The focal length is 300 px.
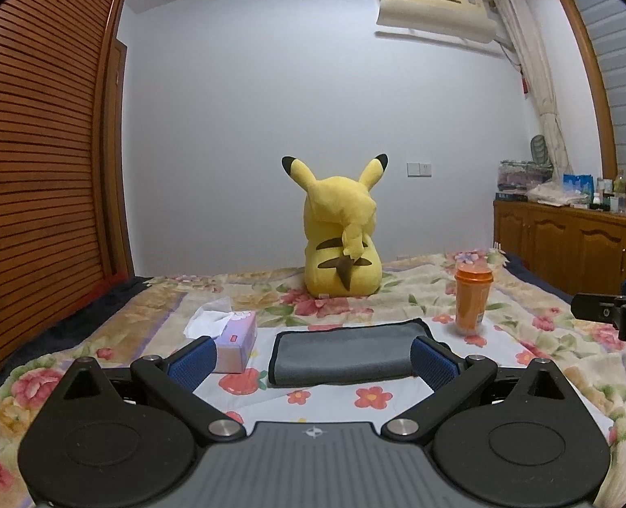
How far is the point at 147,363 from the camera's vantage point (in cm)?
8.7

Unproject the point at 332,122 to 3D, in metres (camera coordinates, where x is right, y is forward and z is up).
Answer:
(0.117, 1.770, 0.827)

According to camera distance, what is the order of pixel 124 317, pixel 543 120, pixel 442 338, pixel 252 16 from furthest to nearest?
pixel 252 16
pixel 543 120
pixel 124 317
pixel 442 338

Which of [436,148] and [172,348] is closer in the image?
[172,348]

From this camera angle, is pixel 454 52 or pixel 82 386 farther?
pixel 454 52

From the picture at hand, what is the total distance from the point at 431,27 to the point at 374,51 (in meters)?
0.496

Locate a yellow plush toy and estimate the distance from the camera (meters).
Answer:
[341, 244], 0.869 meters

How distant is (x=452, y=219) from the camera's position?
190.6 centimetres

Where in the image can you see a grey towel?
(345,353)

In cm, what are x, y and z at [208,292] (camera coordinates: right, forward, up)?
(-34.7, 95.2, -12.6)

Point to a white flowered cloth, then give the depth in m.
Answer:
(321,398), 0.402 m

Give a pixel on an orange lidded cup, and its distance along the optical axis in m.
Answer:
[471, 303], 0.533 m

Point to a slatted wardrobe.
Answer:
[41,171]

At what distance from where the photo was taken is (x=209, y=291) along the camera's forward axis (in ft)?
3.165

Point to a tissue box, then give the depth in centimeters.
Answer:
(232, 341), 47.3 centimeters

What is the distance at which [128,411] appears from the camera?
56 millimetres

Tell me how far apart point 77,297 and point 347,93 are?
180.5 centimetres

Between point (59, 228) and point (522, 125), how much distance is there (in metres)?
2.736

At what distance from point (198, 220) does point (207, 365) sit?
73.99 inches

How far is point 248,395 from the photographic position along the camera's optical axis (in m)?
0.414

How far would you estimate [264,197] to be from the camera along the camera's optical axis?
72.67 inches

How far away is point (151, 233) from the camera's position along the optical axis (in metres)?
1.857

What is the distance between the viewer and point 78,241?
0.714 meters
